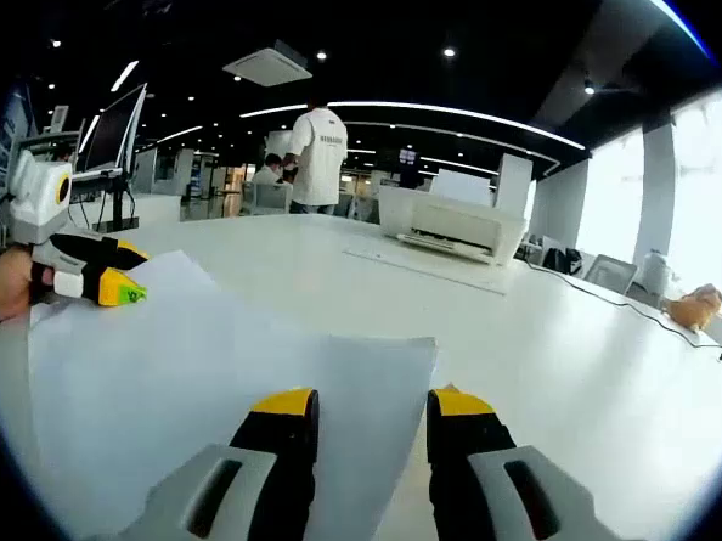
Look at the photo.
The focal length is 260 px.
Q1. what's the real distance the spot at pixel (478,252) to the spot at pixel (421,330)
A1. 524 mm

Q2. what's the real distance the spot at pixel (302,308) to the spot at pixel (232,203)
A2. 5399 mm

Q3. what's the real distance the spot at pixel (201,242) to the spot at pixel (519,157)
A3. 6035 mm

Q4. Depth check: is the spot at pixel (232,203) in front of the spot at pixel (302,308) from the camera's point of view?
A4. no

